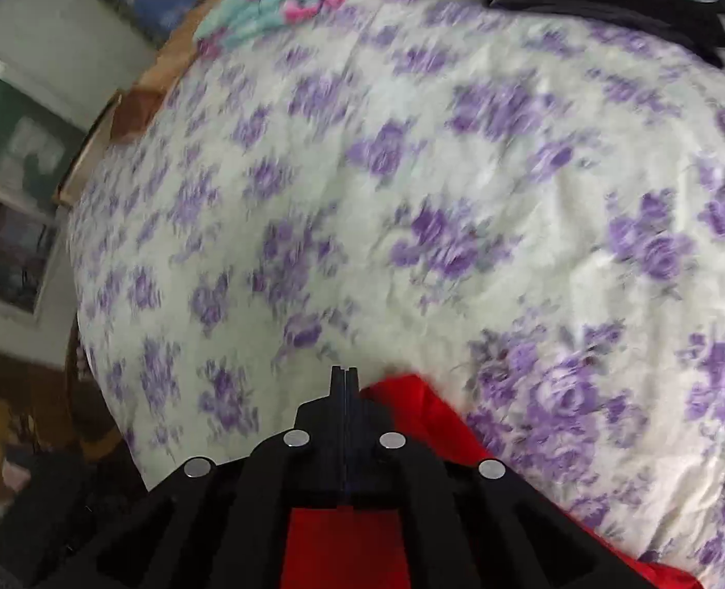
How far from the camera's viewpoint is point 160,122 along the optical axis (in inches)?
18.46

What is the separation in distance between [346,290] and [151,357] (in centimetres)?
19.9

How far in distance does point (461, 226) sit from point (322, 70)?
0.23 meters

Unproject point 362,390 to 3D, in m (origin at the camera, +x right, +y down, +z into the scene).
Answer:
(0.000, 0.044, 0.143)

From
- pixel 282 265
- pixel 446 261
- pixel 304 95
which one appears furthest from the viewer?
pixel 304 95

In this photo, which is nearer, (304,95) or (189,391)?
(189,391)

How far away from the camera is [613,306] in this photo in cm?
10.4

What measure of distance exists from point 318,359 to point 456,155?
0.450 feet

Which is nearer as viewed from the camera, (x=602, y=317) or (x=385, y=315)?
(x=602, y=317)

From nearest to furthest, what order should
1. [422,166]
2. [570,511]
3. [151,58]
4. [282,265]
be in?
[570,511]
[422,166]
[282,265]
[151,58]

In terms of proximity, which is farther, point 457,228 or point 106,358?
point 106,358

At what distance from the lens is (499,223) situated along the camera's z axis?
0.464ft

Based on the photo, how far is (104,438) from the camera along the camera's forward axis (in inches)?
16.22

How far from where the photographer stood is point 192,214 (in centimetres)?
26.4

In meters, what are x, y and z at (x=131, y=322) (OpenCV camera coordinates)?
(-0.230, 0.028, 0.258)

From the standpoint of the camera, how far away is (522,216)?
0.14m

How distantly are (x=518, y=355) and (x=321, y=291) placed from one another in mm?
107

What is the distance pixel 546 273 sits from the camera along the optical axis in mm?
124

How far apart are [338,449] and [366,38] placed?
352mm

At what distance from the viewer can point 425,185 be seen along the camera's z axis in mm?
169

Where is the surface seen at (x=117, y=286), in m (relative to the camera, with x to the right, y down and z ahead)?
(-0.291, -0.010, 0.298)

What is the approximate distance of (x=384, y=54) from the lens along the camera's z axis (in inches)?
9.04

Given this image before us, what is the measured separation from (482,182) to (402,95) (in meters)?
0.11
